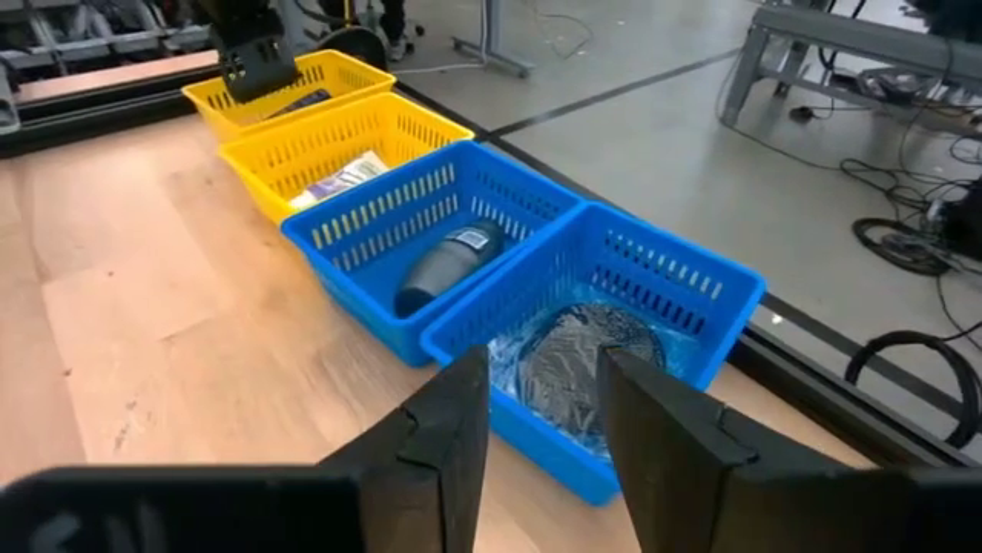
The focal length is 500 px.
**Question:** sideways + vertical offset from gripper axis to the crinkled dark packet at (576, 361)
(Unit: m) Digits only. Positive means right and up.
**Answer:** [+0.037, -0.089]

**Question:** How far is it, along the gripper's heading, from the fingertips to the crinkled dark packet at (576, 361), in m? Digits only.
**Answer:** 0.154

